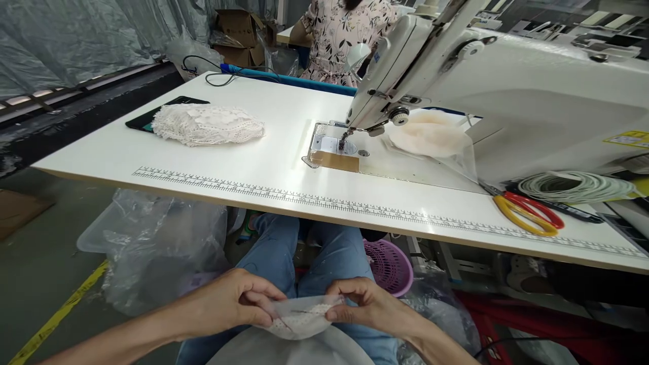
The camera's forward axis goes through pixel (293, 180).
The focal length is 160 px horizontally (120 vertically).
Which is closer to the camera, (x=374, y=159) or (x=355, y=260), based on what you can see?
(x=374, y=159)

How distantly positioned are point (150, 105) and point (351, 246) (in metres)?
0.625

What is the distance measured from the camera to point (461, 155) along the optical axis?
1.105 feet

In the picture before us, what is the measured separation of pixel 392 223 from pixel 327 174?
0.461 ft

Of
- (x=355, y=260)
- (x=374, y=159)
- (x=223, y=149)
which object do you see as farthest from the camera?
(x=355, y=260)

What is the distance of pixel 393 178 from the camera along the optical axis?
301 millimetres

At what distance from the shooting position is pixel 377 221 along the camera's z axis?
0.777ft

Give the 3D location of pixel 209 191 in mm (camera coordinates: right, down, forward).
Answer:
(-124, 22, 233)

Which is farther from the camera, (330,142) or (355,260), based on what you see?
(355,260)

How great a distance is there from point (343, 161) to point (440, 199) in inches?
7.58

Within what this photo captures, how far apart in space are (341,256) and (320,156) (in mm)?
334

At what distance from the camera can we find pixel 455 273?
2.932 ft

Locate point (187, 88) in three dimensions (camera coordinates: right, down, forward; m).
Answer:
(-0.269, -0.307, 0.399)

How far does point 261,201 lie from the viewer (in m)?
0.235

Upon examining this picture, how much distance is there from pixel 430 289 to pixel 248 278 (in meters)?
1.036

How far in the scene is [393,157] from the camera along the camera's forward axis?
33.6 centimetres

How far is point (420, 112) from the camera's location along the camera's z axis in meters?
0.373

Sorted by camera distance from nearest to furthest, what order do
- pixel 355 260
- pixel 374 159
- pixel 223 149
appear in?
pixel 223 149 → pixel 374 159 → pixel 355 260

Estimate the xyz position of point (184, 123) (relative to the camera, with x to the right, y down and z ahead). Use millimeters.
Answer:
(-177, -123, 258)

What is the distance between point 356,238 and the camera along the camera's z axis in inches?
16.37

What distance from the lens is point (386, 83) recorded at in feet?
0.617

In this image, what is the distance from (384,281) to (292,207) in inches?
37.23
